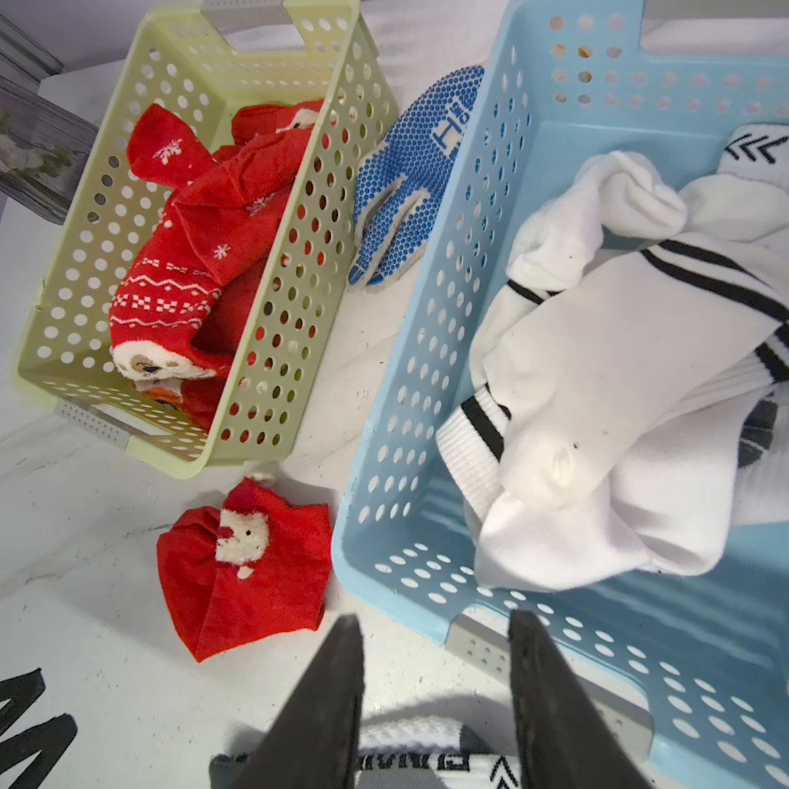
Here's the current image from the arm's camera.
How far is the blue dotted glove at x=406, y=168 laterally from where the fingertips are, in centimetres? Left 2.1 centimetres.
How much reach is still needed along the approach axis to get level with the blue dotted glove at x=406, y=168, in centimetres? 29.2 centimetres.
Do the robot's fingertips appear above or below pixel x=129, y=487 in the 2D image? Below.
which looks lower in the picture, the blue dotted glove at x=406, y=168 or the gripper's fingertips The gripper's fingertips.
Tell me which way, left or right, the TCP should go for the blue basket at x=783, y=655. Right.
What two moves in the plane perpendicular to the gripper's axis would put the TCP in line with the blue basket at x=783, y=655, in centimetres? Right 16.1 centimetres, down 10.7 centimetres.
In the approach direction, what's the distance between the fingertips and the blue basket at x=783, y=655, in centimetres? 6.9 centimetres.
